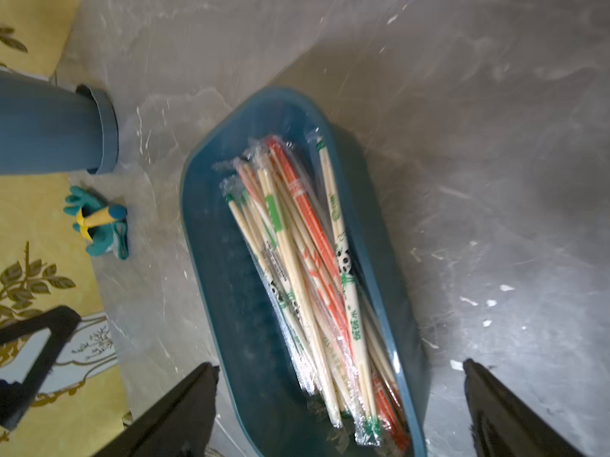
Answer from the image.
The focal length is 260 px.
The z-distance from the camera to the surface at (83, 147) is four hundred twenty-three millimetres.
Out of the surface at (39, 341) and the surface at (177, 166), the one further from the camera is the surface at (177, 166).
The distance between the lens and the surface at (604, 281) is one hundred eighteen millimetres.
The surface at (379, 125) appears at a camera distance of one hundred eighty-two millimetres.
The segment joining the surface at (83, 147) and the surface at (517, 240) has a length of five hundred fifty millimetres.
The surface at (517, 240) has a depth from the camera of one hundred thirty-nine millimetres.
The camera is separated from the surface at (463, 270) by one hundred fifty-nine millimetres.
